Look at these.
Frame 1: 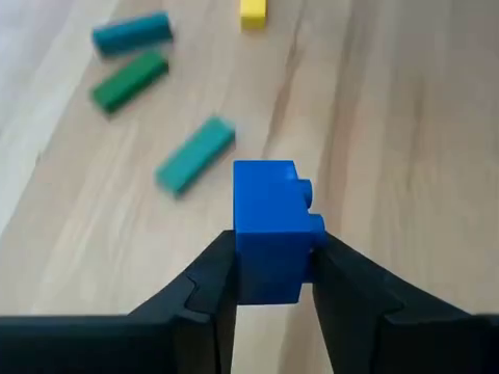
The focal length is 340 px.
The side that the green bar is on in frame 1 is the left.
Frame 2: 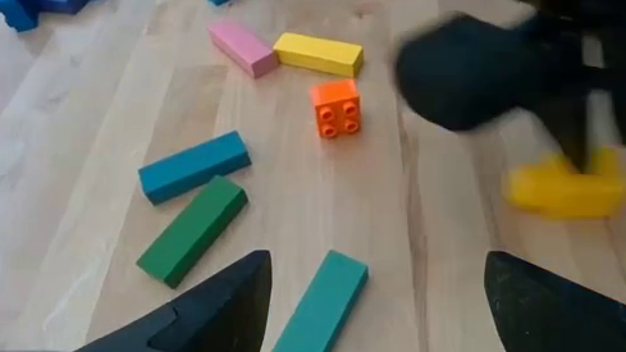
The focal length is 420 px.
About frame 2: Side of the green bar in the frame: left.
